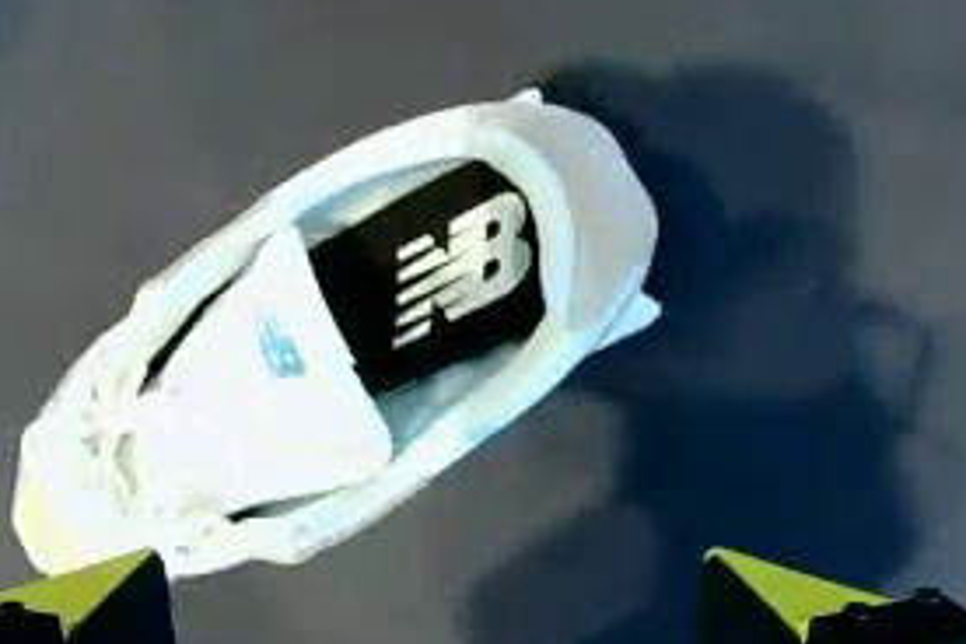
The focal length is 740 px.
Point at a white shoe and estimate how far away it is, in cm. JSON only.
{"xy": [411, 292], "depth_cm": 24.2}
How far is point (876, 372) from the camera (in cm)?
24.7
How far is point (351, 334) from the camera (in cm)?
24.1
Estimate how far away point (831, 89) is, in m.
0.246
